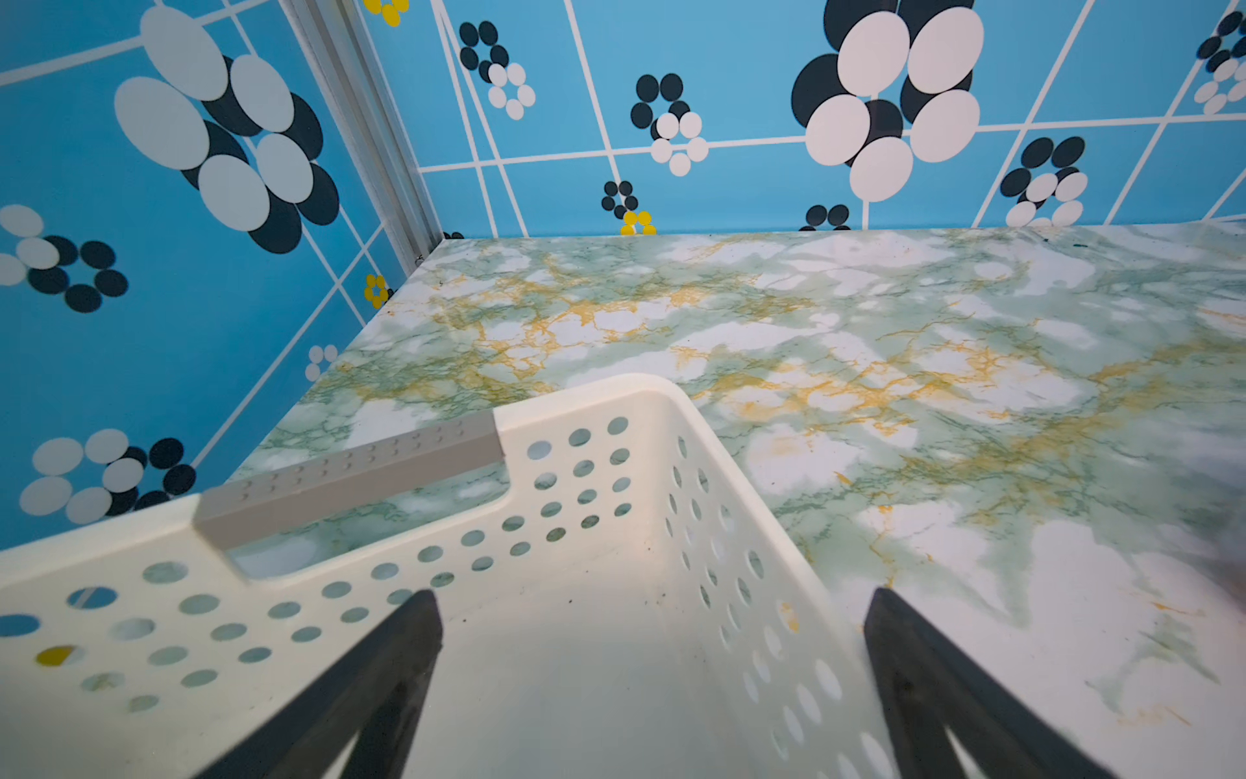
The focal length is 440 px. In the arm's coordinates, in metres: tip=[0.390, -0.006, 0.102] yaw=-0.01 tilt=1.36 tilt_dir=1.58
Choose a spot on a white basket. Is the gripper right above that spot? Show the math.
White basket: at (607, 394)
Going straight down, the gripper lands at: (660, 739)
Gap right in the picture: about -0.014 m
Gap up in the picture: about 0.077 m
Picture right, in the arm's axes = (cos(yaw), sin(yaw)) = (cos(-0.01), sin(-0.01)) = (1.000, -0.010)
Picture up, in the arm's axes = (-sin(yaw), cos(yaw)) = (0.010, 1.000)
Move = gap right * picture right + gap up * picture up = -0.014 * (1.000, -0.010) + 0.077 * (0.010, 1.000) = (-0.013, 0.077) m
Goal = tip + move = (0.390, -0.006) + (-0.013, 0.077) = (0.377, 0.071) m
Length of the move = sqrt((-0.013)^2 + 0.077^2) = 0.078 m
Lined up (within 0.02 m)? 0.078 >= 0.02, so no
